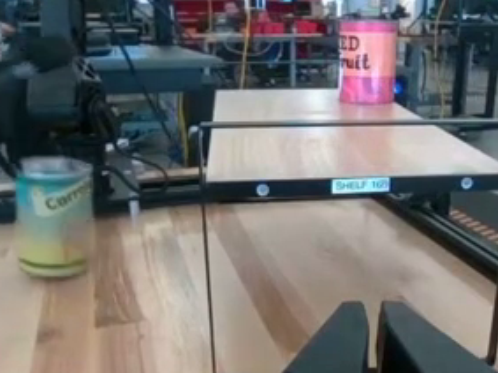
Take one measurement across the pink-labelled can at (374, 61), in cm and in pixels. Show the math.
Physical size ≈ 5.4 cm
Edge pixels: (340, 61), (395, 61)
Size in pixels = 395 − 340 = 55 px
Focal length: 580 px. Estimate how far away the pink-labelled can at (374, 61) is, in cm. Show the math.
Depth = focal length × physical size / size in pixels = 580 × 5.4 / 55 = 56.9 cm
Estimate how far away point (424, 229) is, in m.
0.671
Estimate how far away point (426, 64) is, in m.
3.894
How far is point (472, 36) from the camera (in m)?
3.869
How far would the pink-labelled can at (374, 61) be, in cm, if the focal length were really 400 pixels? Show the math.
Depth = focal length × physical size / size in pixels = 400 × 5.4 / 55 = 39.3 cm
